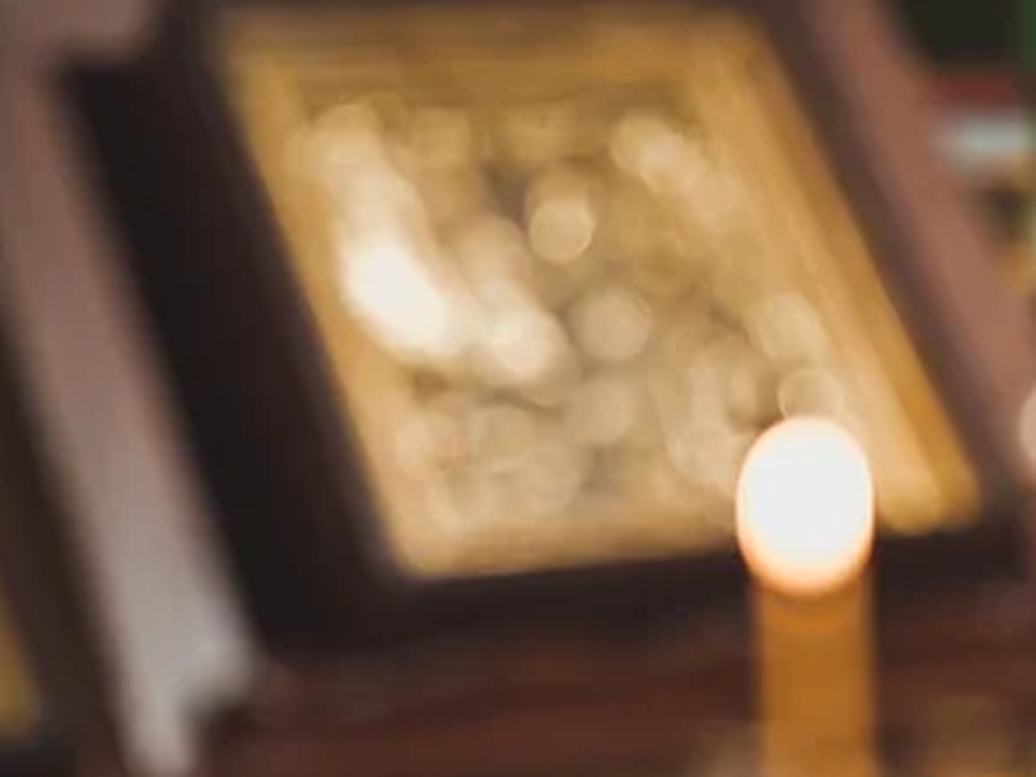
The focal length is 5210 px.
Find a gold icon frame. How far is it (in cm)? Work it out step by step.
Location: (554, 71)
Endpoints: (225, 22), (981, 498)
Apparent size = sqrt((981 - 225)^2 + (498 - 22)^2) = 893 px
Actual size: about 43.6 cm
Distance = focal length * actual size / apparent size = 5210 * 43.6 / 893 = 254.4 cm
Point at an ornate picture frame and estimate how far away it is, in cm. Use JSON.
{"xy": [561, 253], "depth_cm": 251.7}
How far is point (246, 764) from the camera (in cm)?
230.5
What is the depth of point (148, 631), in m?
2.34
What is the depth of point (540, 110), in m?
2.56
